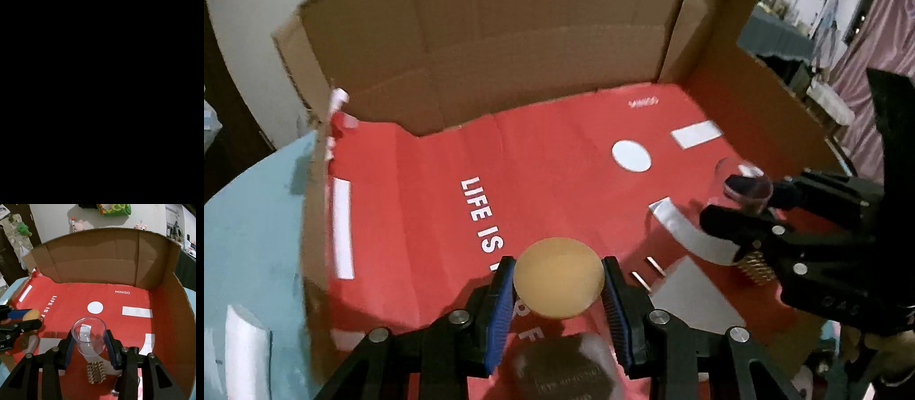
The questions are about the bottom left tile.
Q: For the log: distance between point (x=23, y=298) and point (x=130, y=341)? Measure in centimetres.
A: Around 27.2cm
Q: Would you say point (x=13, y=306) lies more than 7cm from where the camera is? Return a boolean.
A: True
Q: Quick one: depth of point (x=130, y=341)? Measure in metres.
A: Around 0.136m
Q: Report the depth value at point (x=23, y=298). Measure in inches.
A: Around 7.5in
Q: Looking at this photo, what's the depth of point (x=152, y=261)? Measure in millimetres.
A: Around 153mm
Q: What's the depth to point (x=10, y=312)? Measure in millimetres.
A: Around 112mm
